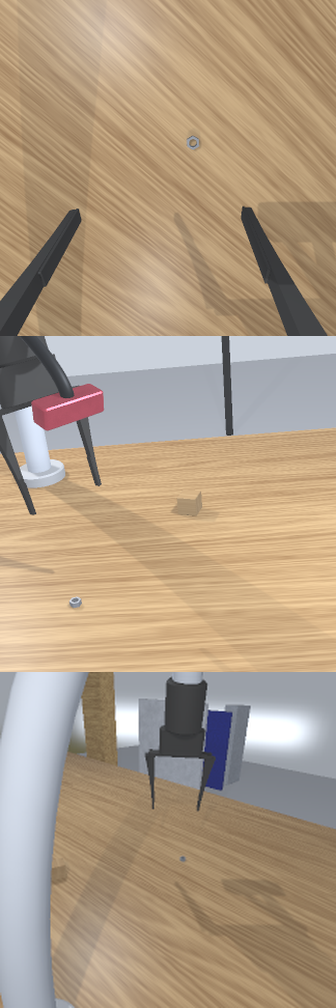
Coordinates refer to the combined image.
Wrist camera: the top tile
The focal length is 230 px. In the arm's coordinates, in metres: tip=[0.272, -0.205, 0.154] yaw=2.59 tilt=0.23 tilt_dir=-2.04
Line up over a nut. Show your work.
Nut: pixel (196, 145)
Where the gripper would land: (171, 155)
Error right in the picture ≈ 0.027 m
Error up in the picture ≈ 0.013 m
Picture right, in the arm's axes = (cos(yaw), sin(yaw)) = (cos(2.59), sin(2.59)) = (-0.852, 0.524)
Picture up, in the arm's axes = (-sin(yaw), cos(yaw)) = (-0.524, -0.852)
Move = error right × picture right + error up × picture up = 0.027 × (-0.852, 0.524) + 0.013 × (-0.524, -0.852) = (-0.030, 0.003) m
Target = tip + move = (0.272, -0.205) + (-0.030, 0.003) = (0.242, -0.202) m
Distance to move = √((-0.030)² + 0.003²) = 0.030 m
Lined up before moving (within 0.02 m)? 0.030 ≥ 0.02, so no
